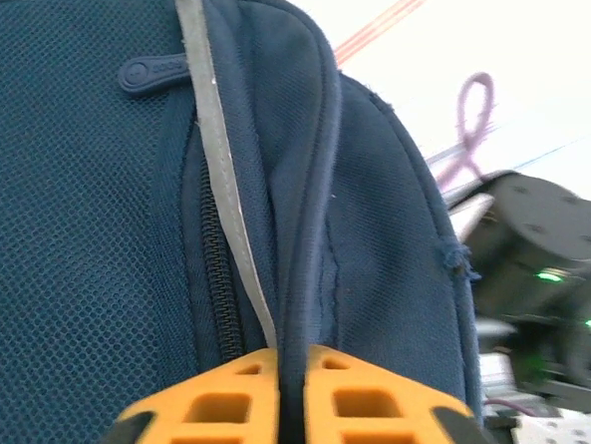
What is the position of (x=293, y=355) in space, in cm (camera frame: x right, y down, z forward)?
(0.0, 2.5, 7.3)

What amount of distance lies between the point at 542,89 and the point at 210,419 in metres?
0.642

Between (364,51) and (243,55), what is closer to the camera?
(243,55)

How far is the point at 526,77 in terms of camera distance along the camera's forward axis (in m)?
0.550

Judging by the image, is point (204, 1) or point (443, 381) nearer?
point (443, 381)

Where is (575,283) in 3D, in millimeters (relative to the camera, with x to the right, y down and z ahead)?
(148, 33, 207)

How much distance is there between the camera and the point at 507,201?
20.3cm

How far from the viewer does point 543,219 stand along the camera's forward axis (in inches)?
7.88

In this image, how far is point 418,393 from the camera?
68 millimetres

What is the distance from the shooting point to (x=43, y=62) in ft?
0.461

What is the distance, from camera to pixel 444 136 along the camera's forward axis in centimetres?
62.6

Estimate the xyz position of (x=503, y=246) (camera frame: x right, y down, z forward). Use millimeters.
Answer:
(107, 13, 200)

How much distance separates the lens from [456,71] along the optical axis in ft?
1.884

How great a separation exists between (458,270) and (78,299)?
112 millimetres

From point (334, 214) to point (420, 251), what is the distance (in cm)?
2.9

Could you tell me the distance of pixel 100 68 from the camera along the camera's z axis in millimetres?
140

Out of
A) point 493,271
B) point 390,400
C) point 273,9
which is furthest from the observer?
point 493,271

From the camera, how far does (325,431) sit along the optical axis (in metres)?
0.058

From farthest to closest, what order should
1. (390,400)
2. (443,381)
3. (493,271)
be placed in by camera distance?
(493,271) > (443,381) > (390,400)

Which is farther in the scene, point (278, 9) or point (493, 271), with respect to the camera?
point (493, 271)

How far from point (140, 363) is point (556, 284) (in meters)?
0.201

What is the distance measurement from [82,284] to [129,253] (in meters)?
0.017

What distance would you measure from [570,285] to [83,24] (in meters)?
0.259
